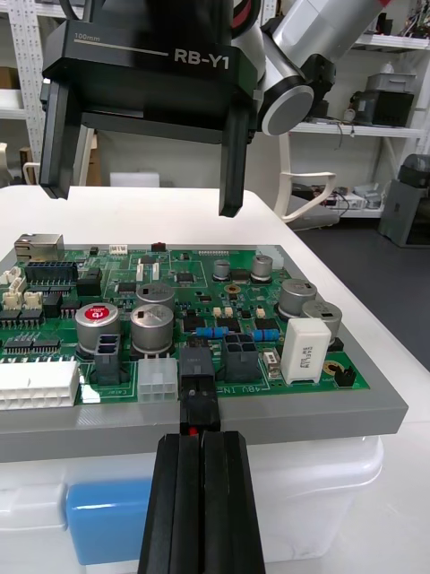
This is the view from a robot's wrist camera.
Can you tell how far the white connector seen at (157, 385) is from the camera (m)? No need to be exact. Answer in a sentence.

From the viewpoint of this photo, the white connector seen at (157, 385) is 0.12 meters away.

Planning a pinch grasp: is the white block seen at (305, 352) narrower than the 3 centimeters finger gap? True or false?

true

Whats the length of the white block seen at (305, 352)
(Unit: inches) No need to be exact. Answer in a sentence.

The longest measurement of the white block seen at (305, 352) is around 1 inch.

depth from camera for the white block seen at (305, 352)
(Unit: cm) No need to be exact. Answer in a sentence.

The distance between the lens and the white block seen at (305, 352) is 13 centimeters.

